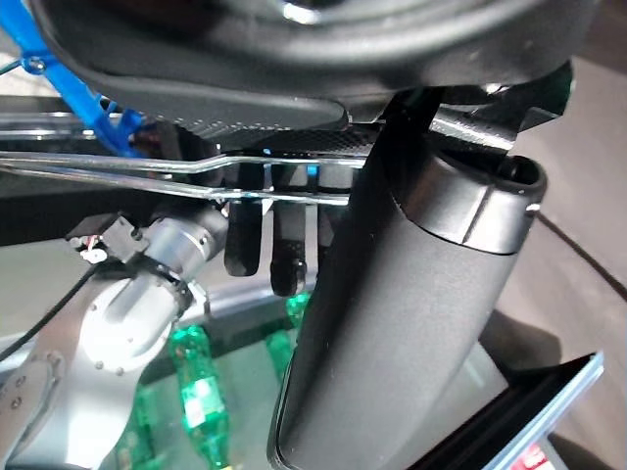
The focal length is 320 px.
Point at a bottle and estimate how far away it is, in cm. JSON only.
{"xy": [206, 415], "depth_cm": 47.5}
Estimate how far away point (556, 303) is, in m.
1.001
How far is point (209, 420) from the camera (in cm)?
47.3
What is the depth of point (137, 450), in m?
0.550
